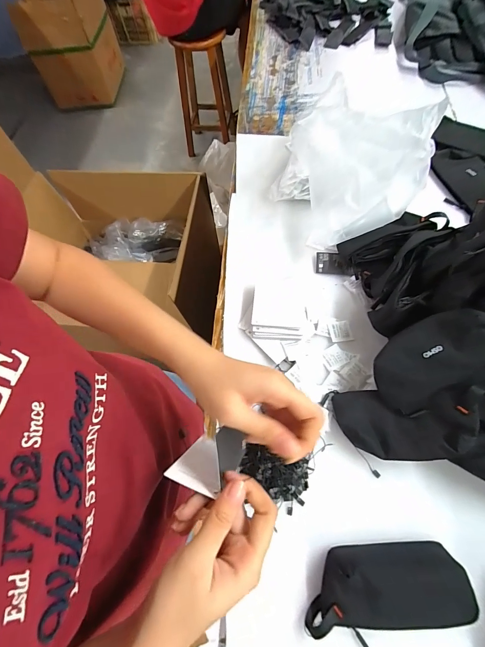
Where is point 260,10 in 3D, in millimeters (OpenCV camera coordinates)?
(73, -1299, 1234)

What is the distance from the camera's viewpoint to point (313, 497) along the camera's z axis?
1.537 feet

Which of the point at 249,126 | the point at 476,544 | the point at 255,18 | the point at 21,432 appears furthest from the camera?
the point at 255,18

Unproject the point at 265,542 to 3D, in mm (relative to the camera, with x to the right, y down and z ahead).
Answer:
(16, 158, 227)

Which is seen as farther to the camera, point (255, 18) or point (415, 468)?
point (255, 18)

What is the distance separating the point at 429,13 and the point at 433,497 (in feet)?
4.908

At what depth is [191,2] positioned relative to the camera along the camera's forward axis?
1.339m

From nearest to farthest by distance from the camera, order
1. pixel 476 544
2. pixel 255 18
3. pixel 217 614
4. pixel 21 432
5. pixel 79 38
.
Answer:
1. pixel 21 432
2. pixel 217 614
3. pixel 476 544
4. pixel 255 18
5. pixel 79 38

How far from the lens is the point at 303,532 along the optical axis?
0.451 meters

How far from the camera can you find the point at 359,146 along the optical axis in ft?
1.844

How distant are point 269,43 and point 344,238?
103.2cm

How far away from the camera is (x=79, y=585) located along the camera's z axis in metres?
0.227

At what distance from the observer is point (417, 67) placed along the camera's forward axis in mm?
1005

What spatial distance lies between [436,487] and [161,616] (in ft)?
1.422

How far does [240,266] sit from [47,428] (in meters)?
0.520

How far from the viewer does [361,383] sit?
1.757 feet

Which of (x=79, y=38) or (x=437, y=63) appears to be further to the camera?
(x=79, y=38)

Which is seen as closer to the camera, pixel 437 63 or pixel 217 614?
pixel 217 614

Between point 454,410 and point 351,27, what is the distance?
4.716ft

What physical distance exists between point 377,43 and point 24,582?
159.1 centimetres

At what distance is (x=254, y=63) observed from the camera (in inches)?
41.12

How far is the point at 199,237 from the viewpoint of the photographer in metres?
1.136

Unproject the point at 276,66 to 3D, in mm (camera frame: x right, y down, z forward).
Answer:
(119, -902, 1050)
